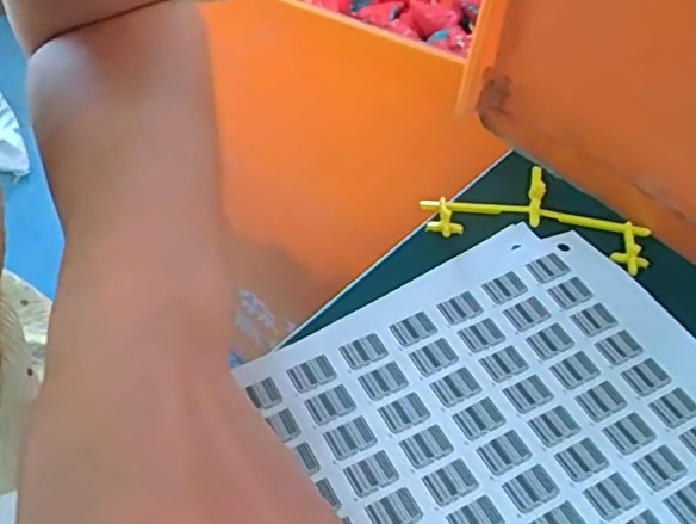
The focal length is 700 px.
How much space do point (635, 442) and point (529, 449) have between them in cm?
3.5

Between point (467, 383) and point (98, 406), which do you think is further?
point (467, 383)

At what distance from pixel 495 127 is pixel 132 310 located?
203mm

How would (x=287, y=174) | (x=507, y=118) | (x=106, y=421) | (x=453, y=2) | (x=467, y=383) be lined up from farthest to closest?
(x=453, y=2), (x=287, y=174), (x=507, y=118), (x=467, y=383), (x=106, y=421)

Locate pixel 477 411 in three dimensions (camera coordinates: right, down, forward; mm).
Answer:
(42, 48, 229)

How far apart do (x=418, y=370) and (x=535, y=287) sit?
57mm

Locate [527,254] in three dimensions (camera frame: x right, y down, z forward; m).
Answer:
(0.069, -0.003, 0.273)

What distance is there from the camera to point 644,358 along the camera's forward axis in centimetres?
24.5

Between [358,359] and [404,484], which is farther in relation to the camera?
[358,359]

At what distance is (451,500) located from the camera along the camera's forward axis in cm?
21.0

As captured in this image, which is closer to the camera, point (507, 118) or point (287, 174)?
point (507, 118)

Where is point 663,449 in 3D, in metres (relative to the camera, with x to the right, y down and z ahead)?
(0.099, 0.059, 0.224)

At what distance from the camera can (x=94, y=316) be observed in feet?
0.570

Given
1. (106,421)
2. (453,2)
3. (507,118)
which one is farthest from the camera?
(453,2)

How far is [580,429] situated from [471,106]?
0.164 metres

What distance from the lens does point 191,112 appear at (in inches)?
10.19

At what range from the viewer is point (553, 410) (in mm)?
231

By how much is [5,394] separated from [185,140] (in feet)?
0.410

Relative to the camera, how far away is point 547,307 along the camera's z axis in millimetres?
257

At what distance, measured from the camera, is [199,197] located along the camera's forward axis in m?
0.239

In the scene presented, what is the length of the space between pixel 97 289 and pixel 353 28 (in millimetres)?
311

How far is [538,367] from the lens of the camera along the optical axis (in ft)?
0.793

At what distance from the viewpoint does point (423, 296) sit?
25.7 cm
